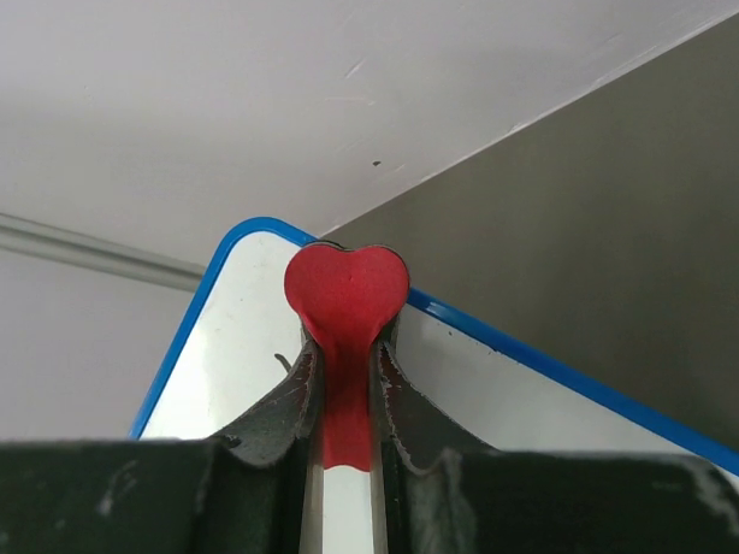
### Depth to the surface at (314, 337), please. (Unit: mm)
133 mm

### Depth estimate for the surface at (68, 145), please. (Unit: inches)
13.4 in

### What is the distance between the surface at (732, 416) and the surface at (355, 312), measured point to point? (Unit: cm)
13.7 cm

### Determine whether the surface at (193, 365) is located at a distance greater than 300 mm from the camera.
no

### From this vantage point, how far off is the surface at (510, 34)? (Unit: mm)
220 mm

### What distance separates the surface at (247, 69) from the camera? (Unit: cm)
25.6 cm

